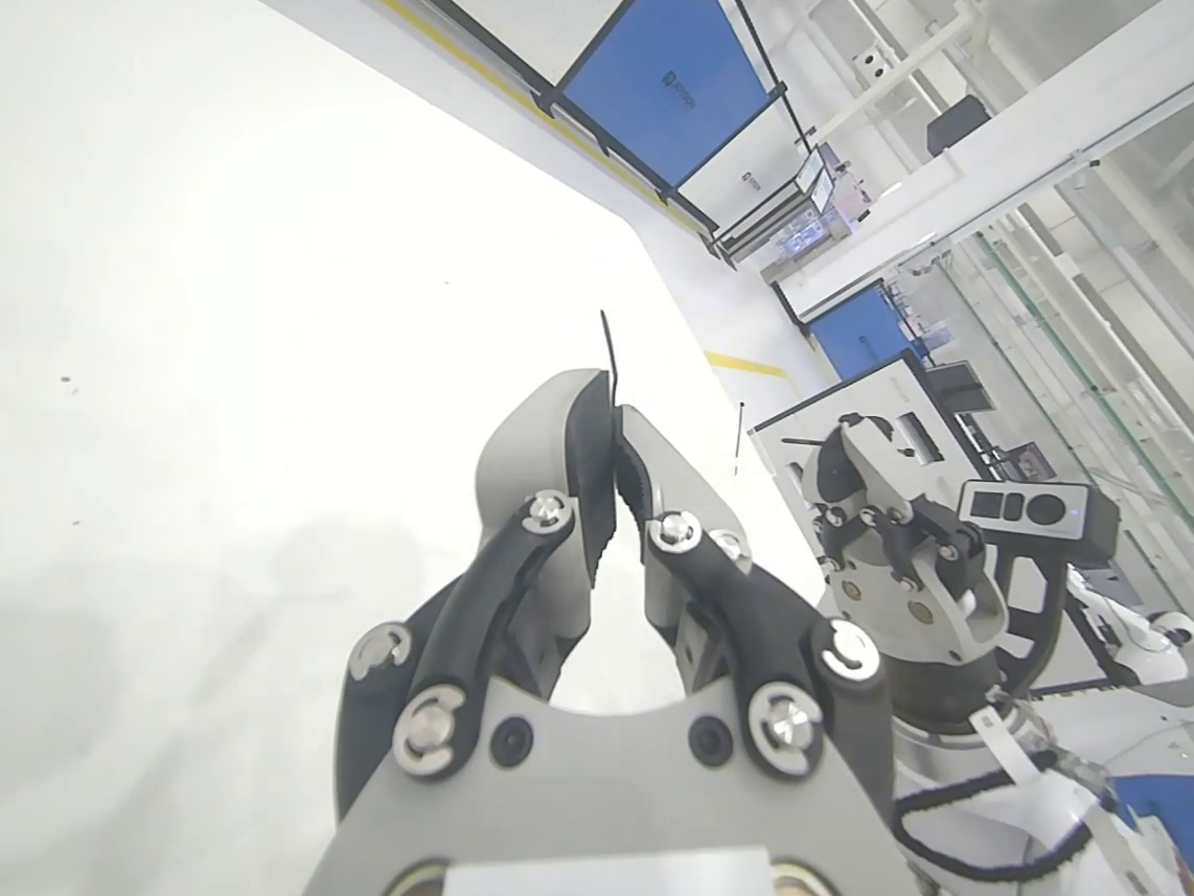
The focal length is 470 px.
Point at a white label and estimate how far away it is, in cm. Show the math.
Pixel: (682, 887)
Endpoints: (444, 887), (773, 887)
Span in the image = 773 − 444 = 329 px
Physical span ≈ 3.4 cm
Depth = focal length × physical span ÷ span in the image = 470 × 3.4 ÷ 329 = 4.9 cm
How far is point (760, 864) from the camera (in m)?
0.049
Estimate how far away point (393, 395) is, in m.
0.252
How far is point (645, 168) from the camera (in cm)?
306.6
